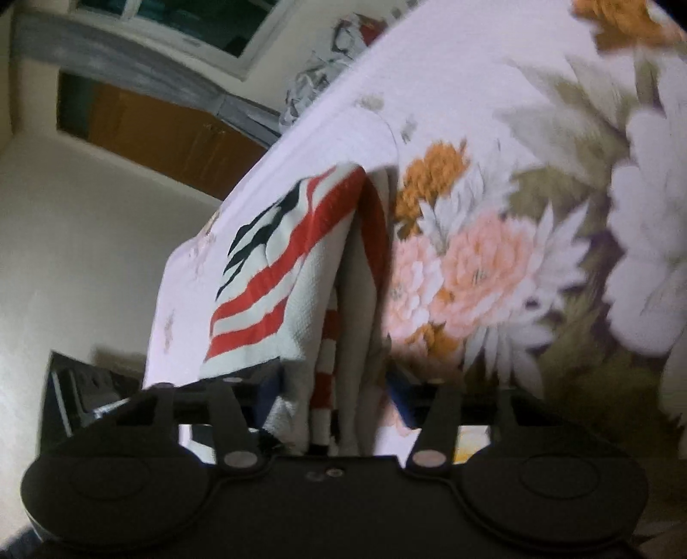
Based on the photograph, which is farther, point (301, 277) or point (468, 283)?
point (301, 277)

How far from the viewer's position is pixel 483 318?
11.9cm

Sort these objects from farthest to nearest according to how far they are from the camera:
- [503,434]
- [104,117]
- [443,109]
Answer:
[104,117], [443,109], [503,434]

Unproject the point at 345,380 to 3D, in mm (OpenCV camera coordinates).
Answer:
(4, 44, 156)

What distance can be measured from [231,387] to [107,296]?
242.4 cm

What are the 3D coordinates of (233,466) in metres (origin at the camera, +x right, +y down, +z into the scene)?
(-0.020, 0.034, 0.053)

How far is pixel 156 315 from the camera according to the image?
34.36 inches

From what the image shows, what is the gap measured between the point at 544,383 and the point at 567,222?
0.06 metres

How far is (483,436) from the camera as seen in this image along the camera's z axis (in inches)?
3.92

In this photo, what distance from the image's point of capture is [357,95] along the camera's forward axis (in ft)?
0.93

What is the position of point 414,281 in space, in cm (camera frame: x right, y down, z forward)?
(3.9, -0.6, 15.6)

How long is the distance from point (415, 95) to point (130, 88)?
2.08 meters

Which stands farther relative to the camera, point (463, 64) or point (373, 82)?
point (373, 82)

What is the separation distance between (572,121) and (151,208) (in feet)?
9.22

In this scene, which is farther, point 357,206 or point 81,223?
point 81,223

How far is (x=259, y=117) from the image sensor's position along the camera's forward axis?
170.0 centimetres

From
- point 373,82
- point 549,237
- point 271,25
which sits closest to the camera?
point 549,237

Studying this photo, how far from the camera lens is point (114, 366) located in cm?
180.8

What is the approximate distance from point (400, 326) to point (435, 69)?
19.5 cm

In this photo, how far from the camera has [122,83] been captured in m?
1.30

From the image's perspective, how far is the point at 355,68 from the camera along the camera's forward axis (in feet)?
1.02

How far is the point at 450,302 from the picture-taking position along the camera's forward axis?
0.14 metres

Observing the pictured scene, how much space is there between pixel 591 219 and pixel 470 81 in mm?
128
